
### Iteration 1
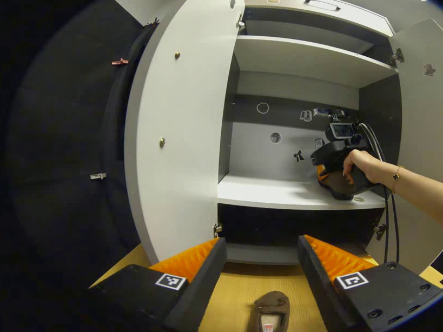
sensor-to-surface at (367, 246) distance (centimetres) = 32

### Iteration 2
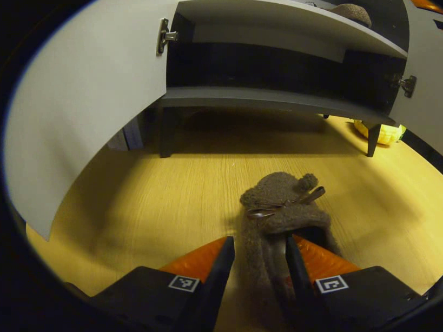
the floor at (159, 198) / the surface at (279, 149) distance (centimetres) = 24
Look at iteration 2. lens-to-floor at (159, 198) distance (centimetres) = 23

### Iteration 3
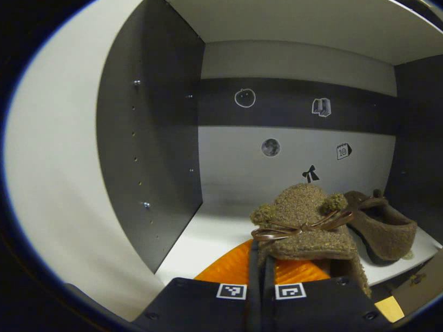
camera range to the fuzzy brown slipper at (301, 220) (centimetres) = 12
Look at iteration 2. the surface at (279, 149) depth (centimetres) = 33

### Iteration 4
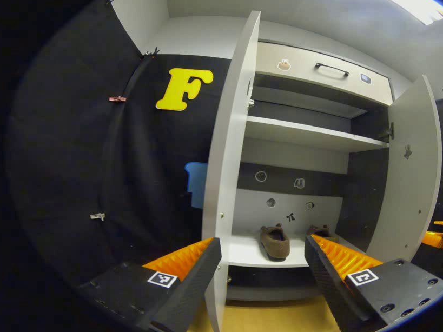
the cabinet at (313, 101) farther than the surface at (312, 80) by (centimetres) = 14

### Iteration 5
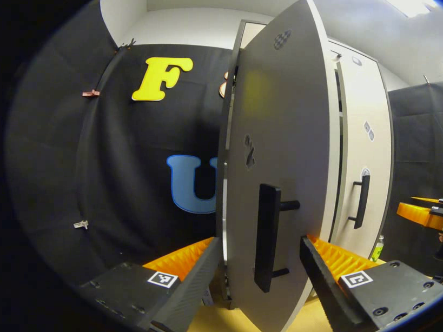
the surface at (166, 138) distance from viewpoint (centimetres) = 85
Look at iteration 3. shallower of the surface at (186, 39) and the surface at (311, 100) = surface at (186, 39)

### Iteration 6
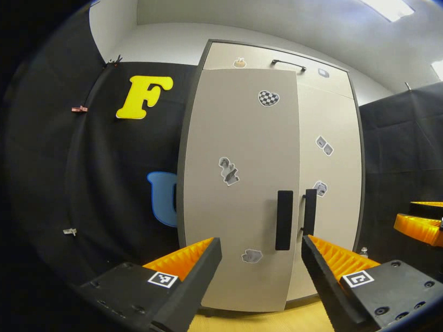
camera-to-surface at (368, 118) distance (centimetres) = 101
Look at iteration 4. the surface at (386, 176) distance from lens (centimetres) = 36
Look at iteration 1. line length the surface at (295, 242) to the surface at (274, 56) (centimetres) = 66
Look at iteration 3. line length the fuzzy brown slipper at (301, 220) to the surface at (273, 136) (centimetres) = 25
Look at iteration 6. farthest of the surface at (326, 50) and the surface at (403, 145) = surface at (326, 50)
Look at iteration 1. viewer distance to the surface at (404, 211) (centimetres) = 22
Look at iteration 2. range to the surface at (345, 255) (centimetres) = 14
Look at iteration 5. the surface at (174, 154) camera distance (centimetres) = 86
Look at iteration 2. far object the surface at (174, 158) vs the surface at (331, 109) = surface at (174, 158)
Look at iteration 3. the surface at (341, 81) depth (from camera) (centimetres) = 26
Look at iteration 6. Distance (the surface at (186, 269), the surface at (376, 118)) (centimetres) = 159
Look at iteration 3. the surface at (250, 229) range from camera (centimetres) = 31
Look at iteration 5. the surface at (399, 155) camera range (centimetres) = 77
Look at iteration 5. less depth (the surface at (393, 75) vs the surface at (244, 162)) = surface at (244, 162)
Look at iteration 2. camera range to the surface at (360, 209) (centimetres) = 19
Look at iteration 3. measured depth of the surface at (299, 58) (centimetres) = 27
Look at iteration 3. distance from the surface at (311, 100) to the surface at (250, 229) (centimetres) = 32
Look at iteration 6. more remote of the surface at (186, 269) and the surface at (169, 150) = surface at (169, 150)
